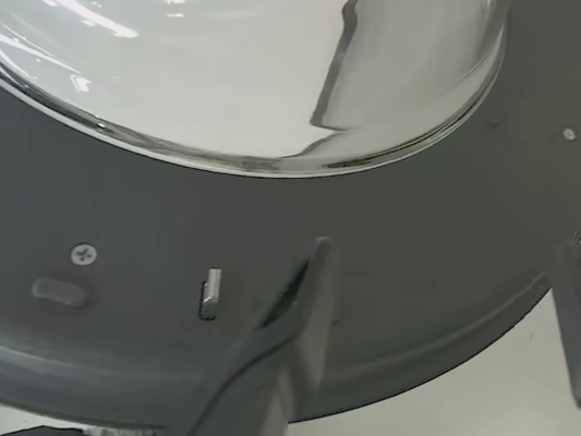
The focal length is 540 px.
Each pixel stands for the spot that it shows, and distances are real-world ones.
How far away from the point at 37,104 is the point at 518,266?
0.198 metres

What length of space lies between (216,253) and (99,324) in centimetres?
4.2

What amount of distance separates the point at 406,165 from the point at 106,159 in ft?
0.378

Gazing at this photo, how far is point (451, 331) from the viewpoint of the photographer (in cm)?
20.9

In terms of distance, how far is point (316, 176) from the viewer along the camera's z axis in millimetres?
219

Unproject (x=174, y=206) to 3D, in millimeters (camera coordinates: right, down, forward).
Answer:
(-40, -4, 210)

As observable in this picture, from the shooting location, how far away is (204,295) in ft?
0.660

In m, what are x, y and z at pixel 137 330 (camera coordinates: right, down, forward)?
(-0.047, 0.036, 0.193)

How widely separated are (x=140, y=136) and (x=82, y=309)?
0.203 feet

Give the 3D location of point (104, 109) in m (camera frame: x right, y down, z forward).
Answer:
(-0.065, -0.039, 0.209)

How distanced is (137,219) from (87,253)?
0.019 metres

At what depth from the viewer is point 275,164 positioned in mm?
216

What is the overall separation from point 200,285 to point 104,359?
36 millimetres

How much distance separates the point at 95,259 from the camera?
20.0cm

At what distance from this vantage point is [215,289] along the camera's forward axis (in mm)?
202

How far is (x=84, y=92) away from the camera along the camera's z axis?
20.8 centimetres

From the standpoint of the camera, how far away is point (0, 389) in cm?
19.0

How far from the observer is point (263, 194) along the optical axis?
0.213 metres
